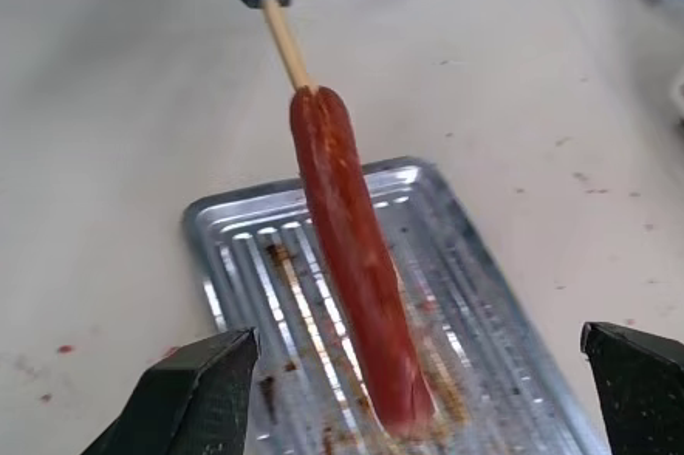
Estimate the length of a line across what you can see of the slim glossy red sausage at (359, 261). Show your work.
Real size ≈ 1.8 cm
Opposite edges: (330, 270), (388, 253)
Apparent size = √((388 − 330)² + (270 − 253)²) = 60 px
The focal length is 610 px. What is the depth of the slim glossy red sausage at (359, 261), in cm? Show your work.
Depth = focal length × real size ÷ apparent size = 610 × 1.8 ÷ 60 = 18.3 cm
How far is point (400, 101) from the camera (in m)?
0.37
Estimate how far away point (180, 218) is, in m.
0.30
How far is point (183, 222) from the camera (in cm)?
28.9
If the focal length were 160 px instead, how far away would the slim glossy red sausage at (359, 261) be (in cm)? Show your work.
Depth = focal length × real size ÷ apparent size = 160 × 1.8 ÷ 60 = 4.8 cm
